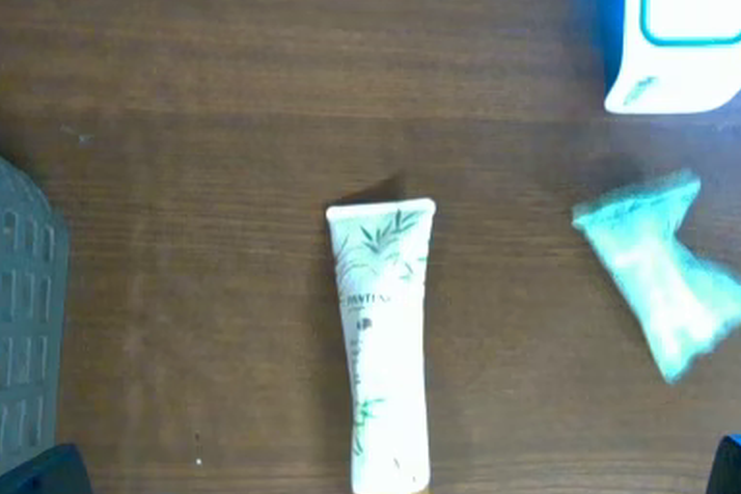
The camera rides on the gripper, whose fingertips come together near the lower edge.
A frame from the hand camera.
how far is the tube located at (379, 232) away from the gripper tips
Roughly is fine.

32 cm.

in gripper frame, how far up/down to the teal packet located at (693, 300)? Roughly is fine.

Down 15 cm.

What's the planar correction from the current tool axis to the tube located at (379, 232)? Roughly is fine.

Left 2 cm and down 10 cm.

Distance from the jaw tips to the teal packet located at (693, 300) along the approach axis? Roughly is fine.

31 cm.

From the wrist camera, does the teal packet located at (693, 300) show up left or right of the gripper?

Right.

